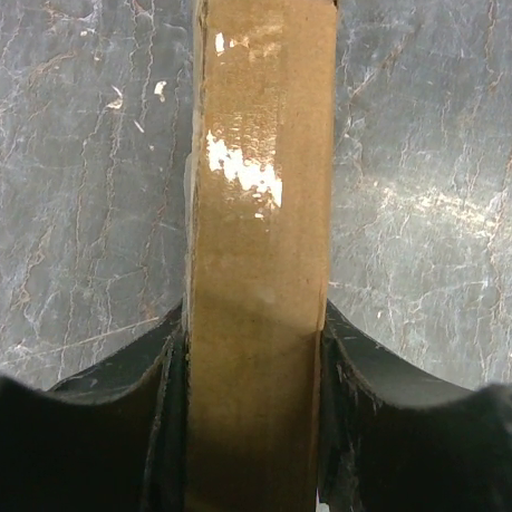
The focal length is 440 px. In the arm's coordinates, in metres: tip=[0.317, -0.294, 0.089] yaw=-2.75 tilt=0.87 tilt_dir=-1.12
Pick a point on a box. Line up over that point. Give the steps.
Box: pixel (263, 57)
Spot straight below the gripper: (255, 302)
Error right in the picture ≈ 0.007 m
Error up in the picture ≈ 0.062 m
Picture right, in the arm's axes = (cos(yaw), sin(yaw)) = (cos(-2.75), sin(-2.75)) = (-0.924, -0.382)
Picture up, in the arm's axes = (-sin(yaw), cos(yaw)) = (0.382, -0.924)
Move = error right · picture right + error up · picture up = 0.007 · (-0.924, -0.382) + 0.062 · (0.382, -0.924) = (0.017, -0.060) m
Goal = tip + move = (0.317, -0.294) + (0.017, -0.060) = (0.334, -0.354) m
Distance to move = √(0.017² + (-0.060)²) = 0.062 m
Lined up before moving (within 0.02 m)? 0.062 ≥ 0.02, so no
